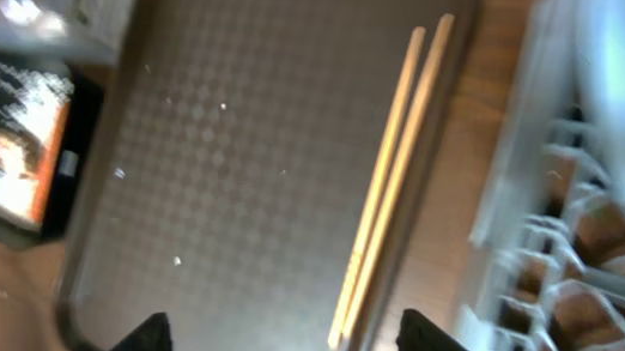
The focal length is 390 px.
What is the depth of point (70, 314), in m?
0.383
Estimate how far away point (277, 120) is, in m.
0.318
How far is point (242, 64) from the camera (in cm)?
33.4
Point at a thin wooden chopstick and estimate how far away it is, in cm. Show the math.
Pixel: (418, 35)
Edge pixels: (331, 347), (420, 28)
Size in the image = sqrt((420 - 331)^2 + (347 - 28)^2) = 331 px
Physical size ≈ 24.3 cm
Depth = focal length * physical size / size in the image = 390 * 24.3 / 331 = 28.6 cm
